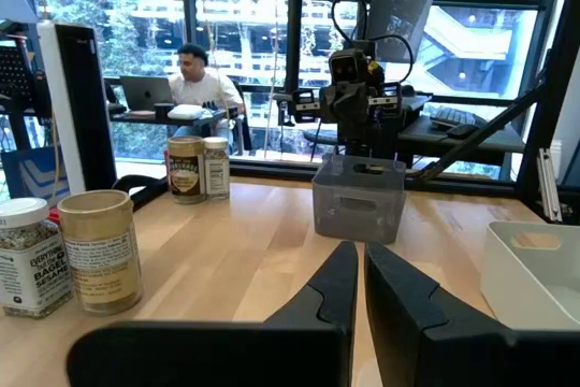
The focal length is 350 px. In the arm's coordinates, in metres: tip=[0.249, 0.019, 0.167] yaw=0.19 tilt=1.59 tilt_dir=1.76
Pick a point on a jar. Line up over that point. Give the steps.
Jar: at (19, 258)
Where the gripper would land: below the image
Error right in the image ≈ -0.273 m
Error up in the image ≈ 0.175 m
Image right, in the arm's axes = (cos(yaw), sin(yaw)) = (cos(0.19), sin(0.19)) = (0.982, 0.189)
Image up, in the arm's axes = (-sin(yaw), cos(yaw)) = (-0.189, 0.982)
Move = error right * image right + error up * image up = -0.273 * (0.982, 0.189) + 0.175 * (-0.189, 0.982) = (-0.301, 0.120) m
New position = tip + move = (0.249, 0.019) + (-0.301, 0.120) = (-0.052, 0.139) m
Length of the move = sqrt((-0.301)^2 + 0.120^2) = 0.324 m
Lined up before moving (within 0.02 m)? 0.324 >= 0.02, so no
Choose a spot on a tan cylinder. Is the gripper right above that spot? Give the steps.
Tan cylinder: at (101, 249)
Where the gripper would land: below the image
Error right in the image ≈ -0.204 m
Error up in the image ≈ 0.183 m
Image right, in the arm's axes = (cos(yaw), sin(yaw)) = (cos(0.19), sin(0.19)) = (0.982, 0.189)
Image up, in the arm's axes = (-sin(yaw), cos(yaw)) = (-0.189, 0.982)
Move = error right * image right + error up * image up = -0.204 * (0.982, 0.189) + 0.183 * (-0.189, 0.982) = (-0.235, 0.141) m
New position = tip + move = (0.249, 0.019) + (-0.235, 0.141) = (0.014, 0.160) m
Length of the move = sqrt((-0.235)^2 + 0.141^2) = 0.274 m
Lined up (within 0.02 m)? 0.274 >= 0.02, so no
